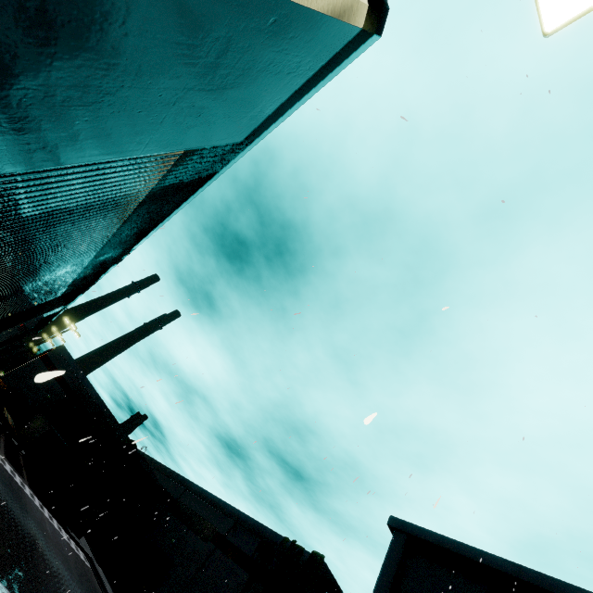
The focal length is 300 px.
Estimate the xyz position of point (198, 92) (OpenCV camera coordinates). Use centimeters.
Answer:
(-37, -78, 113)

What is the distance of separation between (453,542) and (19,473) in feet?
130

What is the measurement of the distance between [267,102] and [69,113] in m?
0.90

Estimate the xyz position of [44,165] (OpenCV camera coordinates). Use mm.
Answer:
(-956, -496, 1122)

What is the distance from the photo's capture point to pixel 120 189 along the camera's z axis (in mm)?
2350

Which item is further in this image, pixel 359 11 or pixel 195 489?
pixel 195 489

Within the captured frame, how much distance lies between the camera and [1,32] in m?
0.61

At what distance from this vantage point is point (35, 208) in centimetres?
198

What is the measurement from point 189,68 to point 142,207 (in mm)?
2263

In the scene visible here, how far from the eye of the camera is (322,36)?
1.16 metres

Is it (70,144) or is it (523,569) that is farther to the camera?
(523,569)

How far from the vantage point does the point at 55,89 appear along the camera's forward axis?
805 millimetres

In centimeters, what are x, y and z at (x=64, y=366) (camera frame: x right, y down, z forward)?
(-3762, 1134, 4806)

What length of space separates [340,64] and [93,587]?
3688cm

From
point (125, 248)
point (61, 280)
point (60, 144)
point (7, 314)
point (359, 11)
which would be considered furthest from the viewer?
point (7, 314)

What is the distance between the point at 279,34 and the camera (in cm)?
102

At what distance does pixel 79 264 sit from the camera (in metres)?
4.39

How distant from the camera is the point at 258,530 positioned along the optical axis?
89.3ft

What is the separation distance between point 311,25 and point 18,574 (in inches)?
853

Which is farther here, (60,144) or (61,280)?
(61,280)

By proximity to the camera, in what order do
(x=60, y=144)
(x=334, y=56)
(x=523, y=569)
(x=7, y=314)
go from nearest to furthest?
(x=60, y=144) → (x=334, y=56) → (x=7, y=314) → (x=523, y=569)

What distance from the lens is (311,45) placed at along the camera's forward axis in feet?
3.89

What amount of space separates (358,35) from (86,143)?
1.18 m
